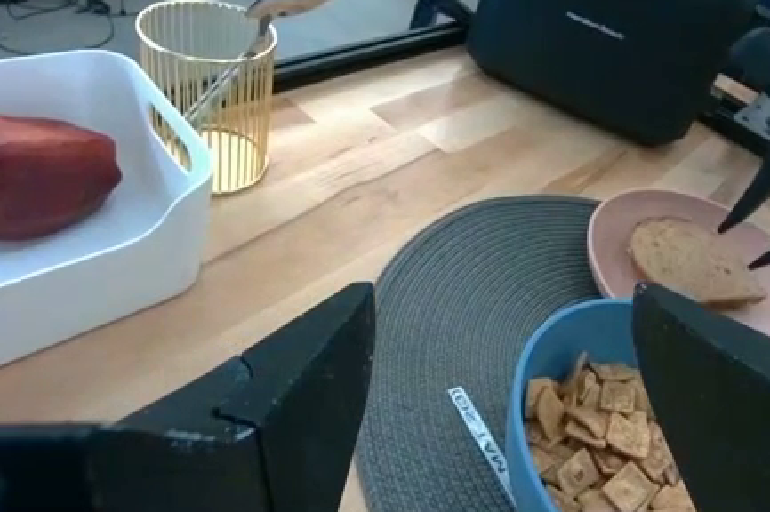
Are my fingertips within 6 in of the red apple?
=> no
